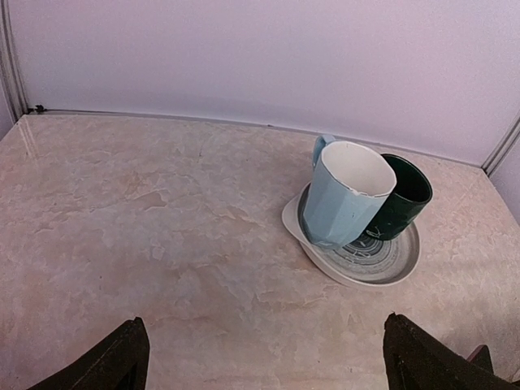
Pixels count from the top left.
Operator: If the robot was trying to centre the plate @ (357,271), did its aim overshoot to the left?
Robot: yes
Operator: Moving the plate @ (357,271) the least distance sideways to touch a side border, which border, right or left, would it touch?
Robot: right
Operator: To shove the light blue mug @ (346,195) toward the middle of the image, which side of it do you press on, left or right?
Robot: right
